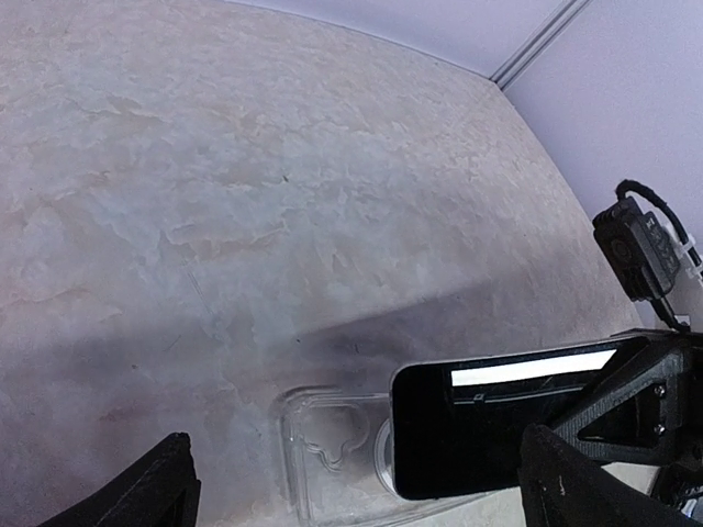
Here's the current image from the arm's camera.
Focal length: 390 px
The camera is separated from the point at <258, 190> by 251 mm.
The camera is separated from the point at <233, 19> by 346 mm.
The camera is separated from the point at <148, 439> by 146 mm.
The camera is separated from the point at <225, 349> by 188 mm.
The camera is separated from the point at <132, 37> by 261 mm.
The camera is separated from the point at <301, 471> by 175 mm.
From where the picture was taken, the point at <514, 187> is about 464 mm away.
